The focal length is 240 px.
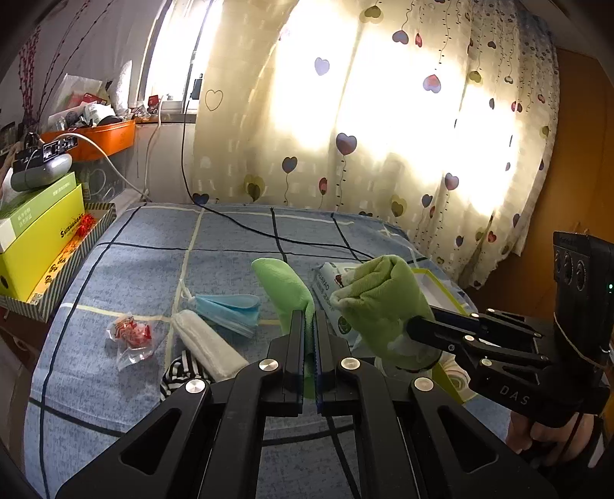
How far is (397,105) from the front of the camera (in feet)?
1.77

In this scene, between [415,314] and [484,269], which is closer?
[415,314]

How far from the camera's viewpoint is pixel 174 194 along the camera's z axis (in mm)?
587

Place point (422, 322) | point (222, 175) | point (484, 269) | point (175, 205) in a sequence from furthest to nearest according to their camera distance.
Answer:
1. point (484, 269)
2. point (222, 175)
3. point (175, 205)
4. point (422, 322)

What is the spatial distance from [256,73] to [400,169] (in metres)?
0.51

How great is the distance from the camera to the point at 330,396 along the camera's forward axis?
6.7cm

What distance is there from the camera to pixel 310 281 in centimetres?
39.6

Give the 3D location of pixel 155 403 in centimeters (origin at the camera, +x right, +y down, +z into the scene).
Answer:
(-15.0, 14.7, 16.7)

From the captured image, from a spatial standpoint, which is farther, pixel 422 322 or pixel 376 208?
pixel 376 208

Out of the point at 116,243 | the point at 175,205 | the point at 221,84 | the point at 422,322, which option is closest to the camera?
the point at 422,322

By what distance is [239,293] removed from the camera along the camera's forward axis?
0.33 m

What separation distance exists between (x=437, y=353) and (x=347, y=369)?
12.9 centimetres

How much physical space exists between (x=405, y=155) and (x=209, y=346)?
0.72 m

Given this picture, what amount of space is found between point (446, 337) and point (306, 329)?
0.10m

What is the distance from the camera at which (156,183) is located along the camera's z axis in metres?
0.57

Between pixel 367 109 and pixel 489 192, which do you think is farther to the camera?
pixel 489 192

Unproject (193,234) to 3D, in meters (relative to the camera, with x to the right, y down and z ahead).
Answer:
(-0.219, -0.045, 0.425)

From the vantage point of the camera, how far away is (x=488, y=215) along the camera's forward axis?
30.49 inches

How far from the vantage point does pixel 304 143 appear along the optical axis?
1.819ft

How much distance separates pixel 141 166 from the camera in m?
0.53

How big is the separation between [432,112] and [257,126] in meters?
0.51

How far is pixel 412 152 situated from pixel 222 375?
74.5 cm

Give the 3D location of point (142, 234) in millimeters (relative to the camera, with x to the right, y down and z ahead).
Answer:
(-317, -45, 379)
